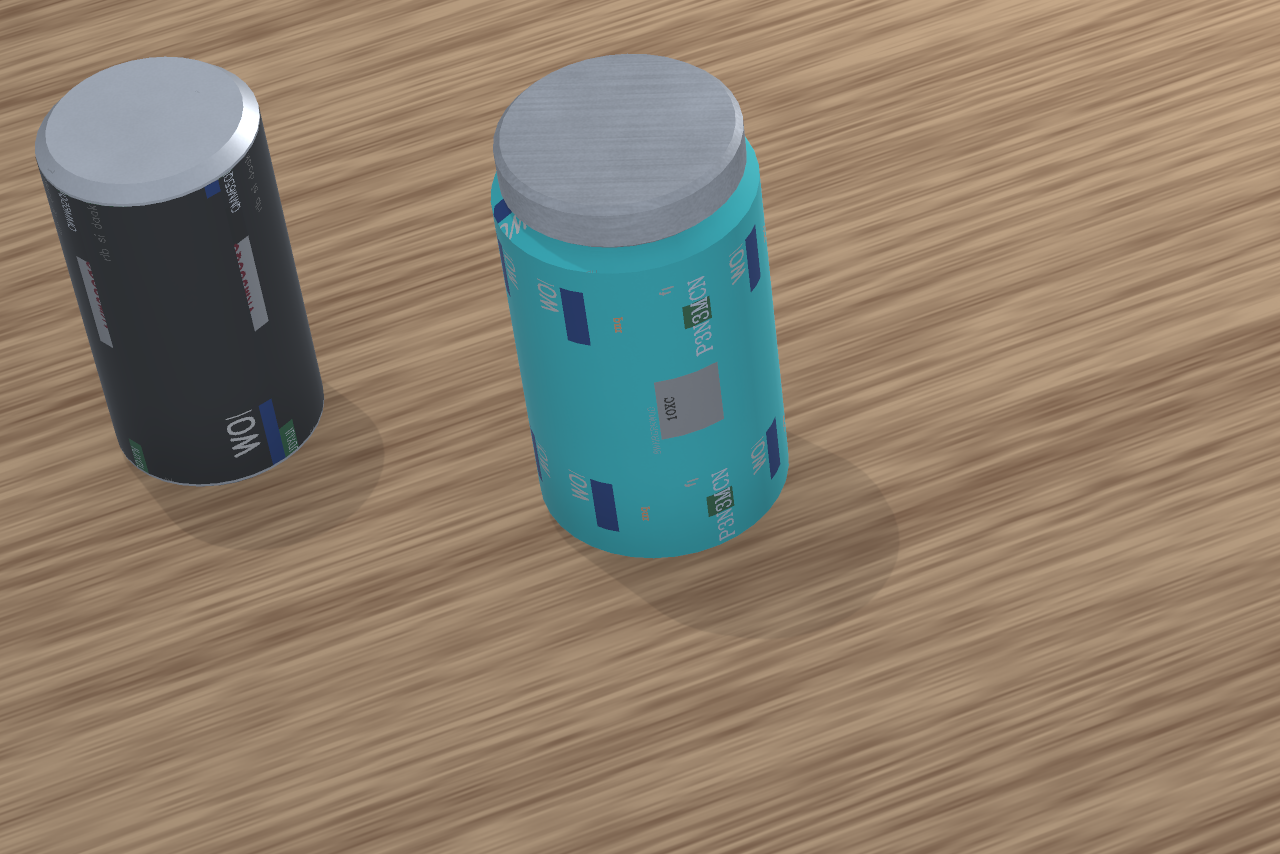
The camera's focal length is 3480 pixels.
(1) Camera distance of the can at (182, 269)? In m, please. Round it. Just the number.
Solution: 1.01
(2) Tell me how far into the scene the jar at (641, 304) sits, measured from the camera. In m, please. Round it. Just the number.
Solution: 0.95
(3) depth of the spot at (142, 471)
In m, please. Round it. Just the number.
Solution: 1.08
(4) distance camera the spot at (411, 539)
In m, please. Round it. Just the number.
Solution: 1.05
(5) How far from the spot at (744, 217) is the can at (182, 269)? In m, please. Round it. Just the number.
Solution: 0.17
